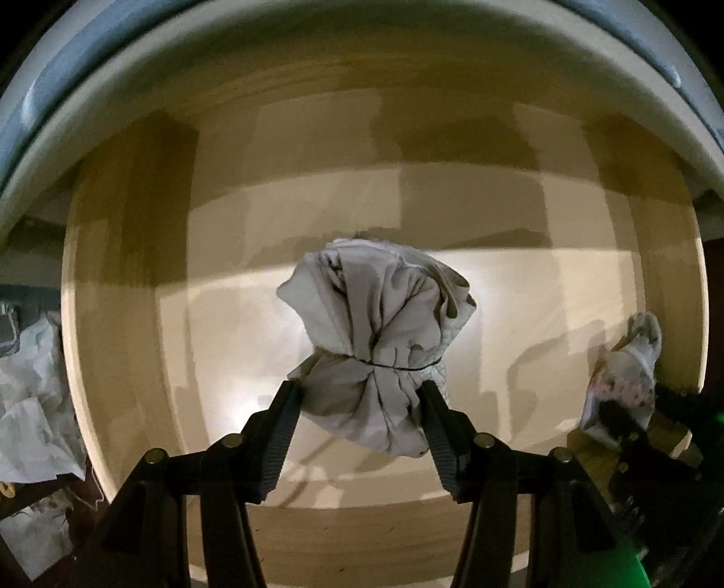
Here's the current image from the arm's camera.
Estimate the camera's range to point x=445, y=324. Answer in centimetres. Reply in plain English.
Answer: The camera is 10.3 centimeters from point x=445, y=324.
Can you tell how far point x=478, y=379 is from the camera, in centimetres? Reply in plain English.
Answer: Close to 13.8 centimeters.
Point x=500, y=190: less than 30 centimeters from camera?
Answer: yes
